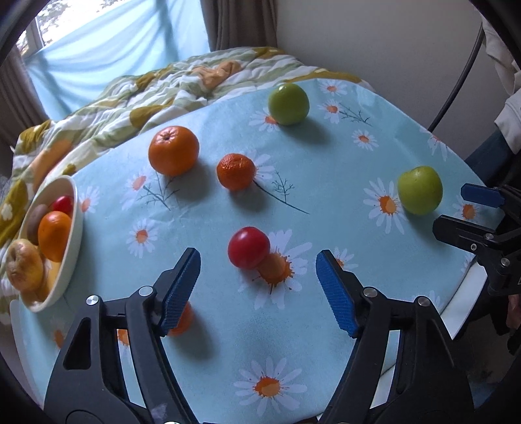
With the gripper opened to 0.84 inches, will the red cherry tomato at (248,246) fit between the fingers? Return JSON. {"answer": false}
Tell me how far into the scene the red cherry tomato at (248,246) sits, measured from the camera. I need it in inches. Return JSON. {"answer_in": 5.6}
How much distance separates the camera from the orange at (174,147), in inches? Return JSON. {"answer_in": 7.2}
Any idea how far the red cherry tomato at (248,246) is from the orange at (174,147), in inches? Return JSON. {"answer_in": 4.8}
